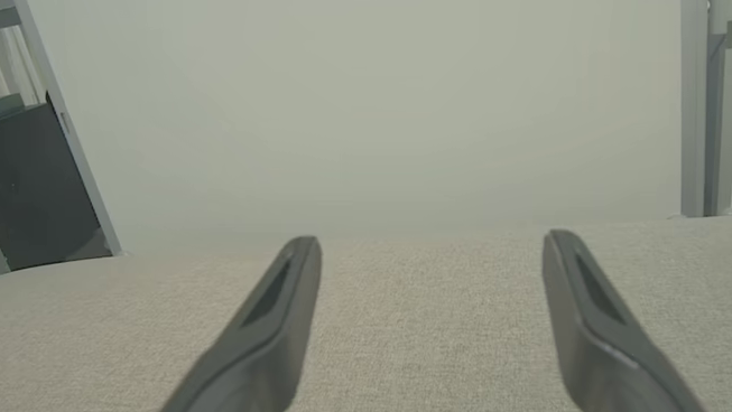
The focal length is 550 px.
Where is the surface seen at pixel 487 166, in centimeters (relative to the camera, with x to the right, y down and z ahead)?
(17.8, -5.9, 80.6)

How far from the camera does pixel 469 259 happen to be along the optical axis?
47.7 cm

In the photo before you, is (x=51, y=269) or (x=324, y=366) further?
(x=51, y=269)

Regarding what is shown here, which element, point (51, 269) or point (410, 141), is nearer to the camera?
point (51, 269)

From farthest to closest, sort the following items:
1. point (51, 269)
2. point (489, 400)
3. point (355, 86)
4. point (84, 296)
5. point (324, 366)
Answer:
point (355, 86) > point (51, 269) > point (84, 296) > point (324, 366) > point (489, 400)

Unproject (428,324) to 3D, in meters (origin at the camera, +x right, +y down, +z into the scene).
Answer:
(0.043, 0.083, 0.384)

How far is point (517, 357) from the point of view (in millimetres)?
331

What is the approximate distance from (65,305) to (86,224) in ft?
5.498

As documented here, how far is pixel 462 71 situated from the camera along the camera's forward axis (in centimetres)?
76.7

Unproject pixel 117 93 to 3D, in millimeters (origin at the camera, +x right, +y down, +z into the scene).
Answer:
(-403, -183, 945)

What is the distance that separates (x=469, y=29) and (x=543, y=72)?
0.117m

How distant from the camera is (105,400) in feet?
1.260

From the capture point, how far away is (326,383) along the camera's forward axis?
0.347m

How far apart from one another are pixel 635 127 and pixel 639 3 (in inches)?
6.33

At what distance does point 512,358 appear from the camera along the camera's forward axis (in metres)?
0.330

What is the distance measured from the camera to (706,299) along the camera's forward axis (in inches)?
13.72

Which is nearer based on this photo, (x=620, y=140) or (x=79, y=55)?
(x=620, y=140)

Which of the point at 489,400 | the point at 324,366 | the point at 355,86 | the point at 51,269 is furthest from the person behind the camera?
the point at 355,86

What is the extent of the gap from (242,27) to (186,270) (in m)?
0.416

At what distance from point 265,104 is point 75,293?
0.404 metres

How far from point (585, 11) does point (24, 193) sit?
1.707m

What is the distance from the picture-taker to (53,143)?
6.302ft

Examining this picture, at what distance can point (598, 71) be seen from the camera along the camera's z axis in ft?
2.339
